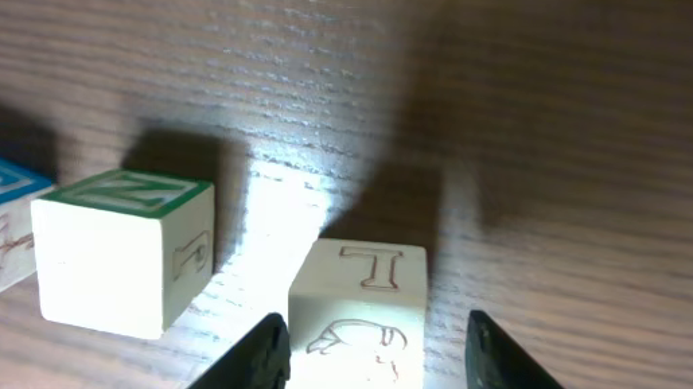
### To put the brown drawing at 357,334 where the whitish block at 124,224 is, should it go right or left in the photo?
Left.

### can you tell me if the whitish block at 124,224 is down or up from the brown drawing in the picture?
Up.

